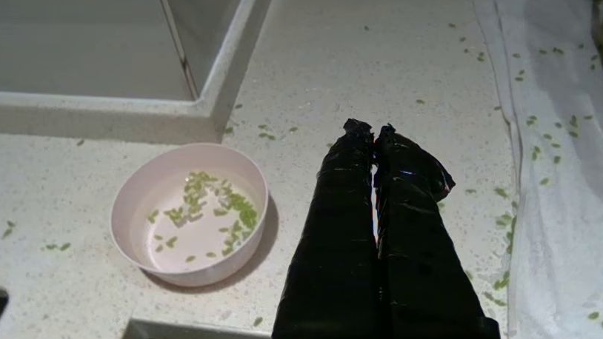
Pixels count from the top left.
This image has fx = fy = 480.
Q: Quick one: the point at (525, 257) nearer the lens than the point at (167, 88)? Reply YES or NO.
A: YES.
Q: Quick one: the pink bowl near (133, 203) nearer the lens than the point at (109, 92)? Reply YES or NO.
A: YES.
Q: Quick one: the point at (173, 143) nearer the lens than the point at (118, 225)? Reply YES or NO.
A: NO.
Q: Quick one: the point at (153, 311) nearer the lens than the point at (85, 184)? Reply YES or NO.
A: YES.
